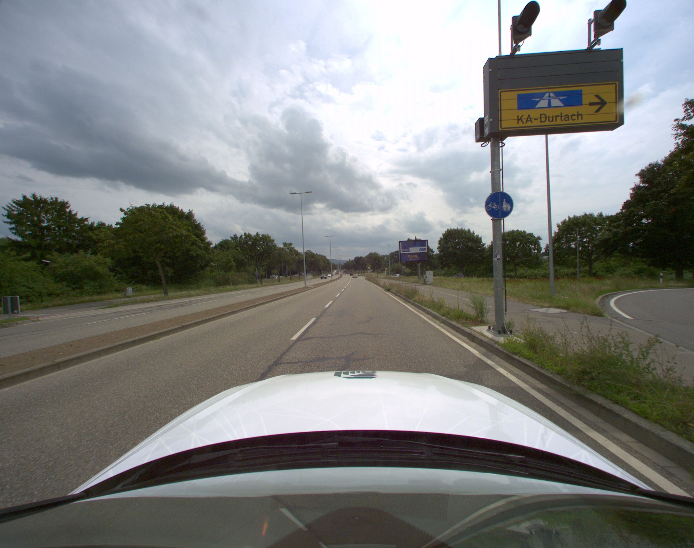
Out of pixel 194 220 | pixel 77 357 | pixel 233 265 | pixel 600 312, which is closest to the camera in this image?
pixel 77 357

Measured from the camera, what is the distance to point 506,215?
224 inches

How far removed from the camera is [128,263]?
109 feet

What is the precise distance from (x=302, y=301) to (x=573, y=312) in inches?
469

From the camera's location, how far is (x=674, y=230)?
29.5 meters

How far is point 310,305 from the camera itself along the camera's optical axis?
1286 cm

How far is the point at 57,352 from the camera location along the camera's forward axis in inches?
190

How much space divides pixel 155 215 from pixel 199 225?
1668 centimetres

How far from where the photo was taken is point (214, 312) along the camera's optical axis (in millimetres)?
9580

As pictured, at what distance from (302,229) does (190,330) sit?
70.8 feet

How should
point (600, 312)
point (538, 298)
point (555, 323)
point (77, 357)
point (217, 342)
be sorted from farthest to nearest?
point (538, 298), point (600, 312), point (555, 323), point (217, 342), point (77, 357)

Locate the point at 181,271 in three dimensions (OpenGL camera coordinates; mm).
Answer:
(-25733, 126, -39124)

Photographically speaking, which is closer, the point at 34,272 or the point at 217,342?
the point at 217,342

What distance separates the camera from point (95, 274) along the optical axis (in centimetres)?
2728

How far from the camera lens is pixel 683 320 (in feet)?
25.9

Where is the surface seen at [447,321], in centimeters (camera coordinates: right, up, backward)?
(279, -142, -763)

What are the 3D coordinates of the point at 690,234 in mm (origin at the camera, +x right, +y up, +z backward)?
(38333, 4217, -29409)

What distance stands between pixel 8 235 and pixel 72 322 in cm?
4920

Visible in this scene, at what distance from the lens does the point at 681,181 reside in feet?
42.1

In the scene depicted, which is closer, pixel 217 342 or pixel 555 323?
pixel 217 342

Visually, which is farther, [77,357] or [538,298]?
[538,298]

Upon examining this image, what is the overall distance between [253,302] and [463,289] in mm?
12985

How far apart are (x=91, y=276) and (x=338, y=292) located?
26112 mm
